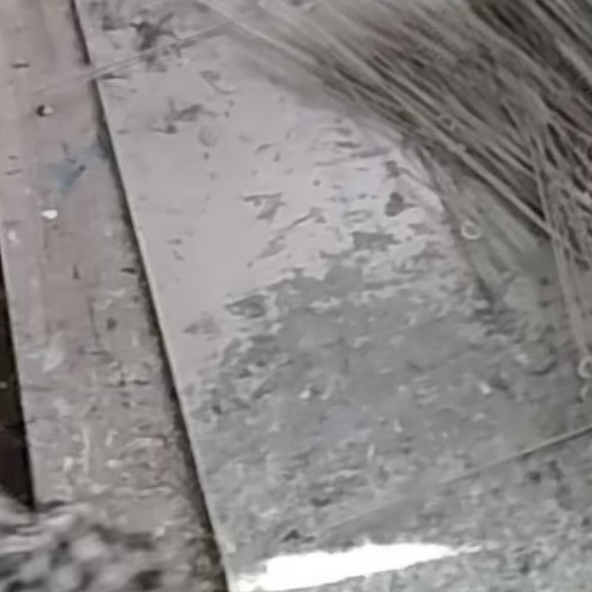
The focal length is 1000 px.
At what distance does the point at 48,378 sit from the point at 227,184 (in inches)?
6.04

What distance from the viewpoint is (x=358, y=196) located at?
581 mm

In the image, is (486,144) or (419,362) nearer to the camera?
(419,362)

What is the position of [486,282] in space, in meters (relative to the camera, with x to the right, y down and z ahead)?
(0.103, -0.010, 0.561)

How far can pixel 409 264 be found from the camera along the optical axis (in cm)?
56.2

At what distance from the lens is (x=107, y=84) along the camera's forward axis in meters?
0.594

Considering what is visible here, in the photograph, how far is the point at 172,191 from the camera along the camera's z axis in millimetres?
562

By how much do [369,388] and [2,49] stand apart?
0.314 meters

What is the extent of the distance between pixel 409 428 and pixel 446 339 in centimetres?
5.6

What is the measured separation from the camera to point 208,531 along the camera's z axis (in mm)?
470

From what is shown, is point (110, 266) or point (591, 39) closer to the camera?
point (110, 266)

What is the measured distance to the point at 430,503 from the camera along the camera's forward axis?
49.1cm

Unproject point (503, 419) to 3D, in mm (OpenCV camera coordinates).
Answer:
(103, 60, 522)

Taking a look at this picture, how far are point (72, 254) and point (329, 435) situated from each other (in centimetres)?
17.0

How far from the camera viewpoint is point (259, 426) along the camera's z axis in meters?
0.498

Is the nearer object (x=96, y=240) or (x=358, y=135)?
(x=96, y=240)

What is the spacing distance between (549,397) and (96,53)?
0.332 m

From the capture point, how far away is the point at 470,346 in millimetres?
539

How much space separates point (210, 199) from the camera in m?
0.563

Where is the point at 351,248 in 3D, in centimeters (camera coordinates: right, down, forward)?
(3.0, -2.8, 56.1)

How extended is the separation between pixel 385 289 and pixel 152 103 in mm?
180
